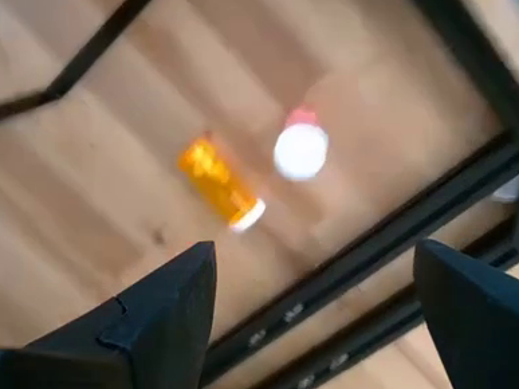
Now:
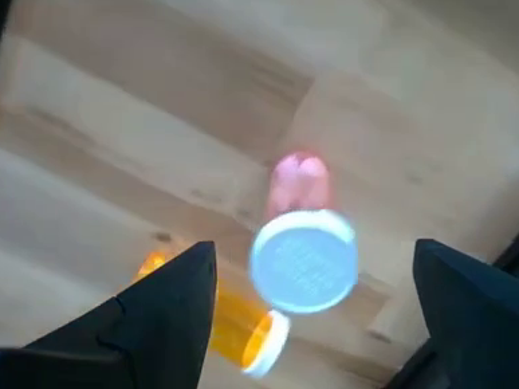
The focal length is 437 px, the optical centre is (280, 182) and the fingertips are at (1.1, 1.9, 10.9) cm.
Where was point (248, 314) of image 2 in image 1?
[242, 195]
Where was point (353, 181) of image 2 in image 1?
[331, 134]
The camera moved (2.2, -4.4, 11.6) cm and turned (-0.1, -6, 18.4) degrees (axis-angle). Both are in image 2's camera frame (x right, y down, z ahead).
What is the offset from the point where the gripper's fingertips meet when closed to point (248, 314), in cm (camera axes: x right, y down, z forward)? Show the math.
Same point in image 1: (242, 195)
Lens distortion: small
Without the rotation = (242, 195) rotated by (0.1, 6, -18.4) degrees = (293, 198)
Disparity in y = 198 − 314 = -116 px
Pixels from centre = 198 − 182 = 16 px
Depth = (focal length × move down − pixels from centre × move ahead) / disparity = (437 × (-4.4) − 16 × 11.6) / (-116) = (-1922.8 − 185.6) / (-116) = -2108.4 / (-116) = 18.2 cm
Right of the camera = (x − centre x) × depth / focal length = (248 − 280) × 18.2 / 437 = -1.3 cm
Down from the camera = (y − centre y) × depth / focal length = (314 − 182) × 18.2 / 437 = 5.5 cm
From the fingertips = (right, down, depth) − fingertips = (-1.3, 5.5, 18.2) − (1.1, 1.9, 10.9) = (-2.4, 3.6, 7.3) cm
Between the fingers? no
